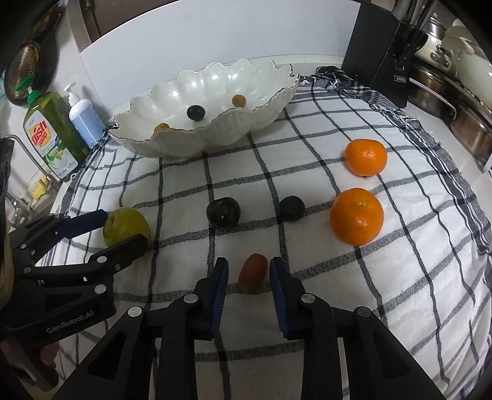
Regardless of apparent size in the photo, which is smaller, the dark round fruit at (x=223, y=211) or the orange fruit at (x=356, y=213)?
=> The dark round fruit
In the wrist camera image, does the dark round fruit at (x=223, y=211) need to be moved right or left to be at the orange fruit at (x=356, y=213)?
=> Right
